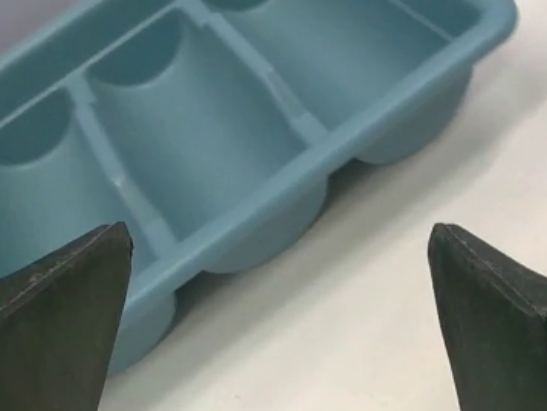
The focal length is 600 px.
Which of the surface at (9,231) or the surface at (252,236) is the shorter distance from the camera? surface at (252,236)
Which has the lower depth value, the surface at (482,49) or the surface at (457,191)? surface at (482,49)
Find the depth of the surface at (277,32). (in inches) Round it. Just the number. 20
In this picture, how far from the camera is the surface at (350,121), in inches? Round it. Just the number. 13
